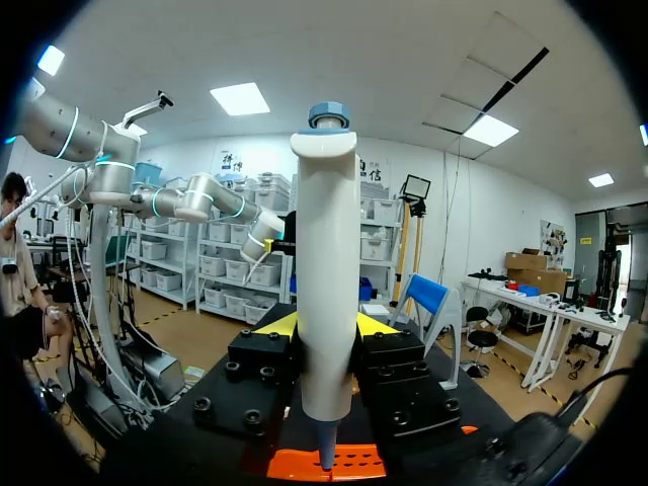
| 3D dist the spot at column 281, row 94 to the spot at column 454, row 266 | 3.13 metres. |
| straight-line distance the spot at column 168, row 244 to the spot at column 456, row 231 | 4.51 metres. |
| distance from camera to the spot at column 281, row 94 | 1.94 metres. |
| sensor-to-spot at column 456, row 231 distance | 2.67 metres. |
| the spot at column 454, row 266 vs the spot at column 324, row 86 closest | The spot at column 324, row 86. |
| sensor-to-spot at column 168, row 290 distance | 2.41 metres. |
